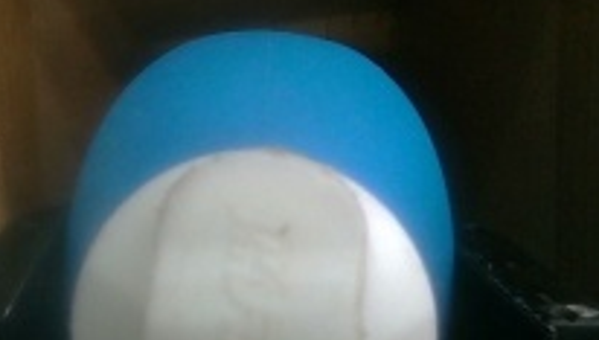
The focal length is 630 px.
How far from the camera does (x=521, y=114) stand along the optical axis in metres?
0.14

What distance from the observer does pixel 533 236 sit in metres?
0.12

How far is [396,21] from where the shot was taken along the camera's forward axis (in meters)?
0.24

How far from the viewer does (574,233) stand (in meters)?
0.11

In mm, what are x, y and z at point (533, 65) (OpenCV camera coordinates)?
(43, -19, 132)

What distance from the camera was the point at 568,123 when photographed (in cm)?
12.0

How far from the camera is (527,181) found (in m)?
0.13

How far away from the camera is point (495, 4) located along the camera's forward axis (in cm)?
14.9

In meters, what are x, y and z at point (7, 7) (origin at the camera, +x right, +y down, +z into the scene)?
(-0.049, -0.028, 0.103)

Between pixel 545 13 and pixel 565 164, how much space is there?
0.03m

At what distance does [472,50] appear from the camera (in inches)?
6.48

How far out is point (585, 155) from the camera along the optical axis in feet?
0.38

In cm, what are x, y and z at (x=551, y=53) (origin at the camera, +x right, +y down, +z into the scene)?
(4.4, -2.0, 12.5)
